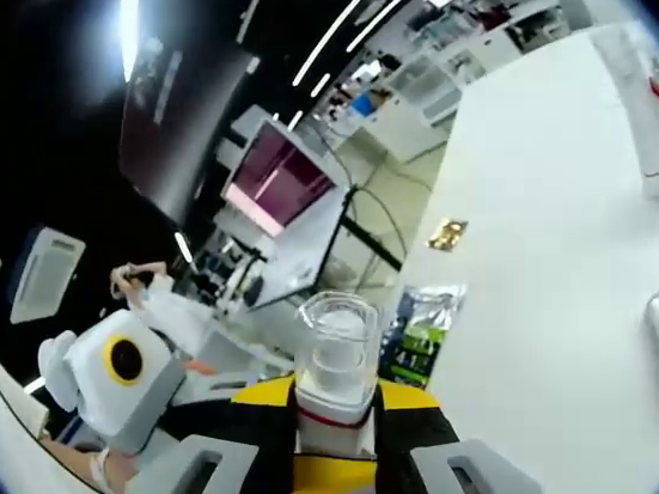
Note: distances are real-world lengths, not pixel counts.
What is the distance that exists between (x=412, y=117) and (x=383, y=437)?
2639 millimetres

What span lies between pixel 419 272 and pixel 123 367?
40.1 cm

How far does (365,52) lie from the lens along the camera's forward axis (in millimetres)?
3420

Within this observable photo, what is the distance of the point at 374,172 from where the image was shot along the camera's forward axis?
3435 mm

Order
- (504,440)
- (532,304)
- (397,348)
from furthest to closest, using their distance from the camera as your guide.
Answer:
(397,348) → (532,304) → (504,440)

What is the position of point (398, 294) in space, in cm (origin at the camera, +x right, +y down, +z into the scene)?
(11.5, 7.8, 40.4)

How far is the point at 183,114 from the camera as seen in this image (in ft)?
1.439

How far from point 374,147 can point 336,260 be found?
2.013 m

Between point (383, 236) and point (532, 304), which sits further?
point (383, 236)

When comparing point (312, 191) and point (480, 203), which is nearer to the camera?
point (480, 203)

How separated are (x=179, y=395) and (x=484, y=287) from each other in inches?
12.91

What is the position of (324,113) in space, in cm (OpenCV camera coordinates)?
(-8.1, -234.6, 399.1)

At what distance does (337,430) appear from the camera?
8.1 cm

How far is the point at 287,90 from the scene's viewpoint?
387.0 cm

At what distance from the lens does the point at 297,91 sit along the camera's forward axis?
393.4cm

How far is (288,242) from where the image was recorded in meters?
0.659

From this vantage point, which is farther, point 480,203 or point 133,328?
point 480,203

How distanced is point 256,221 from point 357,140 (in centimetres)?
282.0

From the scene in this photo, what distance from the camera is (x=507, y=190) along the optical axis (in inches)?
12.73

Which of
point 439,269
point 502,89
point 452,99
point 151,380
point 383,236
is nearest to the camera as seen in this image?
point 151,380

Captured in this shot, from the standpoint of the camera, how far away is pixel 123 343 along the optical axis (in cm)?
9.3

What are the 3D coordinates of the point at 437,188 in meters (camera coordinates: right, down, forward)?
(0.236, -0.132, 0.515)

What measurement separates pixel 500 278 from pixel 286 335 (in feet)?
5.057
